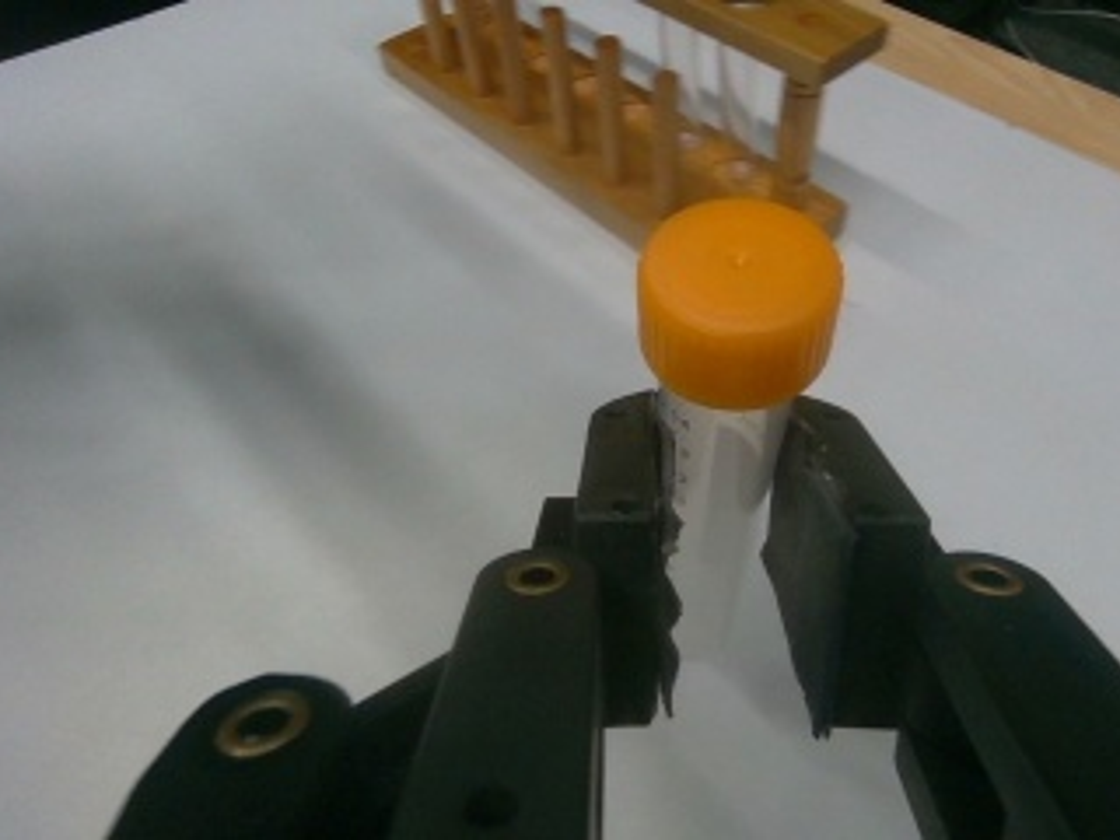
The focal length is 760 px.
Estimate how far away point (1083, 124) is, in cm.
38.6
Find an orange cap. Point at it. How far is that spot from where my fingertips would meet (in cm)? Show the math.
Where the fingertips would meet: at (702, 477), depth ≈ 11.2 cm
Orange cap: at (740, 264), depth ≈ 6.4 cm
Forward = object depth − fingertip depth = 6.4 − 11.2 = -4.8 cm
Right of the fingertips ≈ -0.1 cm
Down from the fingertips ≈ -2.1 cm
Straight-line distance = √(forward² + right² + down²) = √((-4.8)² + (-0.1)² + (-2.1)²) = 5.2 cm
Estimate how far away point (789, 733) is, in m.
0.194
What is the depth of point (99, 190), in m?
0.333
